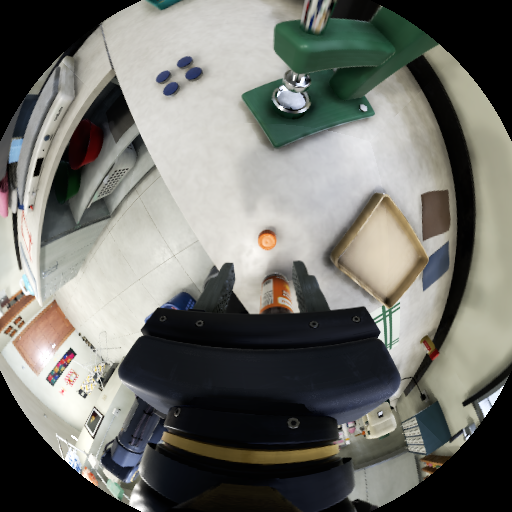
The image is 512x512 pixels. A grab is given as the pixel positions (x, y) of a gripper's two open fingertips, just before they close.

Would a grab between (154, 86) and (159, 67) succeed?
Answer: No

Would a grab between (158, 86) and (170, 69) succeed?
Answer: Yes

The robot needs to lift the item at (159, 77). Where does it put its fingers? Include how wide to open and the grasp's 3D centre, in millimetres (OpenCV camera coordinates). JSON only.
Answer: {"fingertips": [[151, 84], [178, 73]], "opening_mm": 57, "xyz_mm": [-159, -309, 143]}

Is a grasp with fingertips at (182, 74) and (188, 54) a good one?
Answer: Yes

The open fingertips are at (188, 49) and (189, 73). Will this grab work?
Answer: No

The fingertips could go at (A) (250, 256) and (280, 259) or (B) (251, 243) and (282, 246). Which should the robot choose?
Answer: B

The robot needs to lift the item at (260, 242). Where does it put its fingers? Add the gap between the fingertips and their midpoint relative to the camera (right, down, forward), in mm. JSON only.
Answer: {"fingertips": [[252, 238], [283, 238]], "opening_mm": 47, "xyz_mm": [17, -26, 251]}

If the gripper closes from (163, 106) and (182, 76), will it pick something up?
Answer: Yes

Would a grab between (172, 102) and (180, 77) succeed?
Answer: Yes

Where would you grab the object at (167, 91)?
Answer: [[163, 101], [182, 80]]

